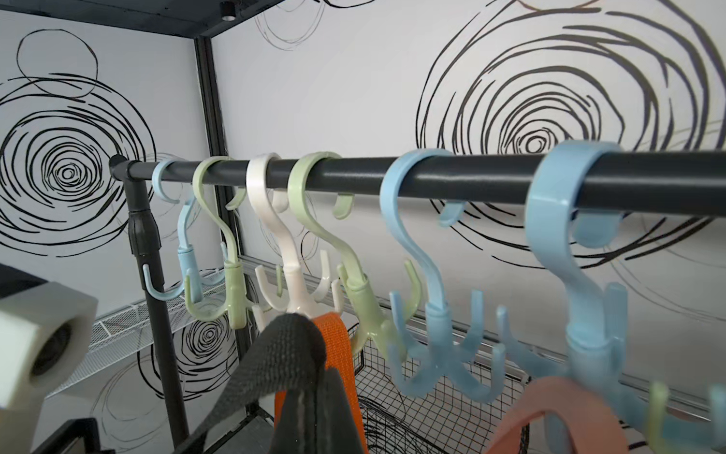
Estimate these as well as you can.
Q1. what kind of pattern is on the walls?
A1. black, sketchy concentric circles

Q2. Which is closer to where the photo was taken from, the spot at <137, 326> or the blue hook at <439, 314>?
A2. The blue hook at <439, 314>.

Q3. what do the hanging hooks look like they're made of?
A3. they look like they're made of plastic.

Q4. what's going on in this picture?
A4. a row of pastel hooks hangs from a black rail, with wire baskets below and white walls covered in black swirls behind.

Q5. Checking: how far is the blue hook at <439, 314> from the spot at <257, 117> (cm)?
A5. 62.9 cm.

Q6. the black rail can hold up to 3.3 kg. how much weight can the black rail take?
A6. it can hold up to 3.3 kg.

